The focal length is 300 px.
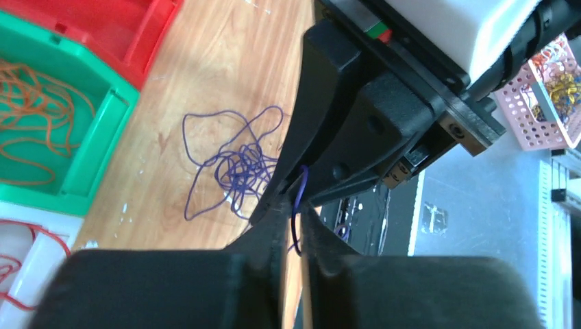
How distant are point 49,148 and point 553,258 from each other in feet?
2.78

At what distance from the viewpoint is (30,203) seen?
0.663 ft

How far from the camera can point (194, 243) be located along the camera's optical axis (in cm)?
30.6

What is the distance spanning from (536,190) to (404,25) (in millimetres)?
705

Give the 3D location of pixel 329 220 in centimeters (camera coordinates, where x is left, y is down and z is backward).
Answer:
(-4.4, 6.9, -38.8)

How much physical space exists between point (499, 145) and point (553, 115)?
0.312ft

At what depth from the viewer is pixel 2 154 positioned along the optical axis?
245mm

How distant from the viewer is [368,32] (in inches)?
3.76

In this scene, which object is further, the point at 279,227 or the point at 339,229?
the point at 339,229

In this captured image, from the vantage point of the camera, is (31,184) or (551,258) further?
(551,258)

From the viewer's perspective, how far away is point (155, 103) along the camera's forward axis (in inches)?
12.21

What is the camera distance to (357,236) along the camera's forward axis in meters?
0.40

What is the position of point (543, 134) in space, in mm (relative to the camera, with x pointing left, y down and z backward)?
(-478, -63, -563)

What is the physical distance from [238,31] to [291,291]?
0.32 meters

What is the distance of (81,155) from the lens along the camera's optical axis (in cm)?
23.6

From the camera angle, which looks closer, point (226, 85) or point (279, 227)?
point (279, 227)

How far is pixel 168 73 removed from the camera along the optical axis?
1.051ft
